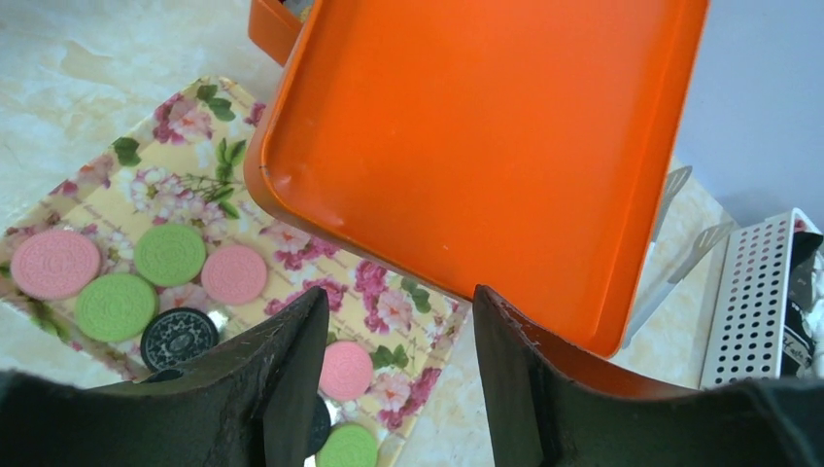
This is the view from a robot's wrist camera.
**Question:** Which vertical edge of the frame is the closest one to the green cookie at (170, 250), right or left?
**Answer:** Left

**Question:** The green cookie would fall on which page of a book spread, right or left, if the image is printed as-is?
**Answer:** Left

